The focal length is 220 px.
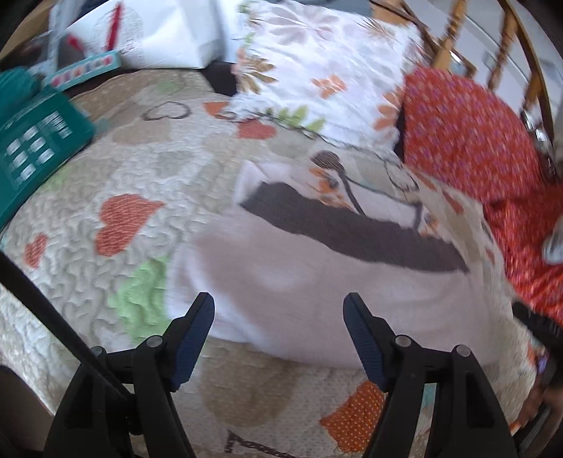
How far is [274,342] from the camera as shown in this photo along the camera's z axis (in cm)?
15.8

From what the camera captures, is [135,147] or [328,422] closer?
[328,422]

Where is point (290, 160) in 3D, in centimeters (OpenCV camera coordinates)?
(1.6, -12.4, 39.1)

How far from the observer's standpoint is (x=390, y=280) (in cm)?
22.9

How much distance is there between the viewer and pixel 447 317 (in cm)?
21.8

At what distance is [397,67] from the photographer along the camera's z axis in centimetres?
37.7

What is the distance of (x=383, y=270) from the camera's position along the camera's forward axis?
0.776 feet

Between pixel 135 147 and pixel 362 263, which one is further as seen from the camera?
pixel 135 147

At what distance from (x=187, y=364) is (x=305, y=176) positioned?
0.329 meters

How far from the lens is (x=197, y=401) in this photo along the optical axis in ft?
0.414

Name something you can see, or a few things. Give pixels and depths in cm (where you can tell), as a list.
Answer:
- heart-patterned quilt (144, 167): 27.2 cm
- grey band (355, 236)

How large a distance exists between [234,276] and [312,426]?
0.149 meters

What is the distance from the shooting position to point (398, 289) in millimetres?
223

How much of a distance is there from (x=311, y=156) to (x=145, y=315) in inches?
15.08

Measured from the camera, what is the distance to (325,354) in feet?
0.543

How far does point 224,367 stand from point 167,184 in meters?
0.228

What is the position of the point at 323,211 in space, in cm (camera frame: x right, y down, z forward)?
(5.3, -2.2, 27.7)

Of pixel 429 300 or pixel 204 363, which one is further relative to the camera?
pixel 429 300
